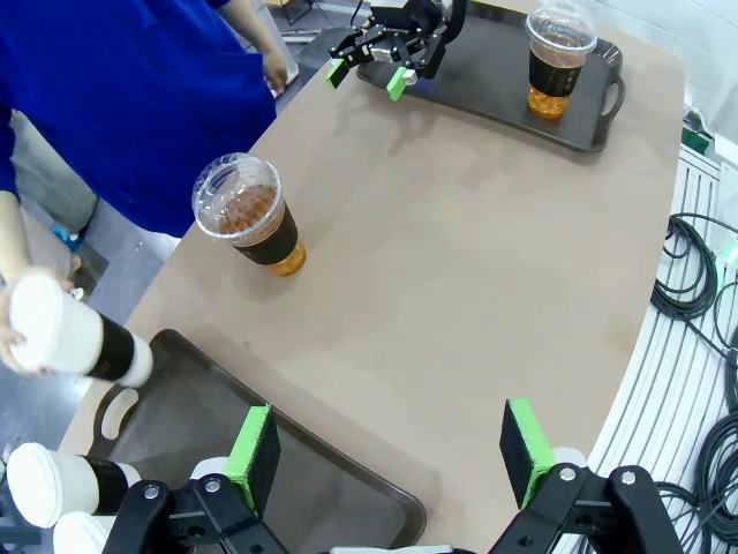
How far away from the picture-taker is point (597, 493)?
0.087 meters

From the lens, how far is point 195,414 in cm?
46.6

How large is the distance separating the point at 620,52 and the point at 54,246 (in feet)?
6.846

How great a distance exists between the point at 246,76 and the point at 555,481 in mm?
710

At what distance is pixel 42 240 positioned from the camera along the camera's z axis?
142.5 cm

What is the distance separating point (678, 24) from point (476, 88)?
0.559 meters

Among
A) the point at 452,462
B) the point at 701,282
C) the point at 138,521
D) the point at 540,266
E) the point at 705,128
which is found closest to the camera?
the point at 138,521

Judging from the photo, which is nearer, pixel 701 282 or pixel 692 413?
pixel 692 413

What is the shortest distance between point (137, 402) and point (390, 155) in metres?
0.480

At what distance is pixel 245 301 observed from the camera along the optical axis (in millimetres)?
513

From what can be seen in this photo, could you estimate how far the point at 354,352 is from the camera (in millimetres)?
466

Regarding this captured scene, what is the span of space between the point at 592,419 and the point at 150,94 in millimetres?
717

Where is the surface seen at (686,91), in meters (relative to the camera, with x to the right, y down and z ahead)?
(0.711, -0.427, 0.664)

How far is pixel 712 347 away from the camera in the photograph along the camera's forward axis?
50.9 centimetres

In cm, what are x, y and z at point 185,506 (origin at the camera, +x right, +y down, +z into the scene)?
(-4.7, 5.7, 8.9)

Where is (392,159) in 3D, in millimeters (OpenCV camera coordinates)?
(33, -168, 554)

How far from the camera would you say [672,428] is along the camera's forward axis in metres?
0.486

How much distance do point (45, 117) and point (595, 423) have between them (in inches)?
32.30

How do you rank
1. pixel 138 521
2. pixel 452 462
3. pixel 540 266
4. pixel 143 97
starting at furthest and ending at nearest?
pixel 143 97 > pixel 540 266 > pixel 452 462 > pixel 138 521

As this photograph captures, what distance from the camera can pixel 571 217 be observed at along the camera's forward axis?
0.481 meters

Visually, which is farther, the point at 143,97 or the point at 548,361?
the point at 143,97

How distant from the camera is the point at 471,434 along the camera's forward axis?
1.356 feet
